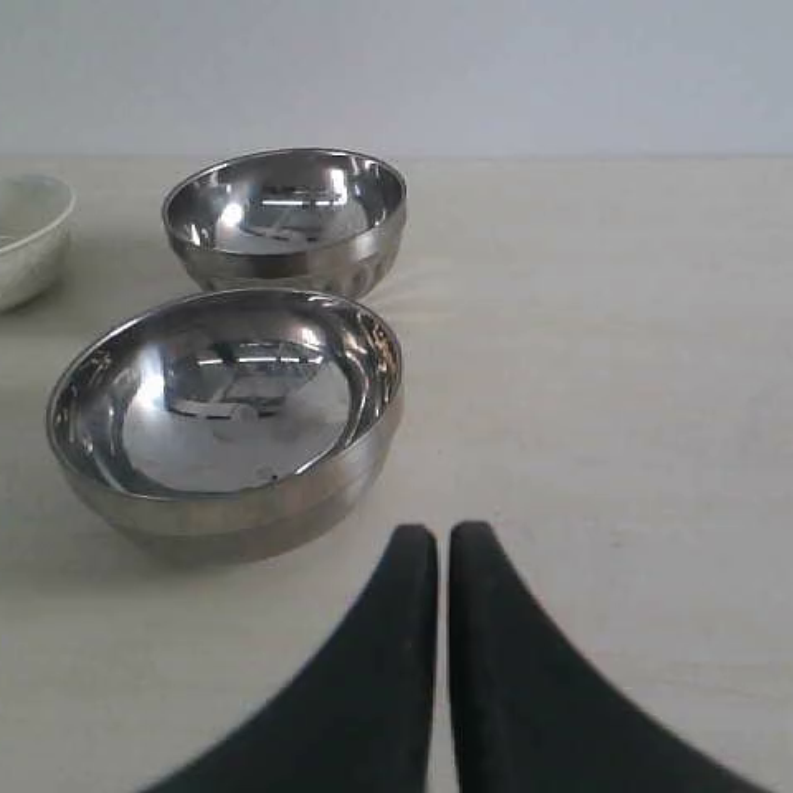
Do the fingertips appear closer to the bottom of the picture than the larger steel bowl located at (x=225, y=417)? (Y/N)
Y
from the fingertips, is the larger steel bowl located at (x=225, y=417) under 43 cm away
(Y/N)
Y
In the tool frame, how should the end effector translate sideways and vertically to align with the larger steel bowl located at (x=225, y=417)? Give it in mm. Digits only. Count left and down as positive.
+103, +88
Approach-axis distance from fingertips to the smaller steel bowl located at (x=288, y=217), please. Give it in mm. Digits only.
392
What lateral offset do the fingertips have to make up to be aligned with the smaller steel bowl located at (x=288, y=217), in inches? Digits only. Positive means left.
+3.6
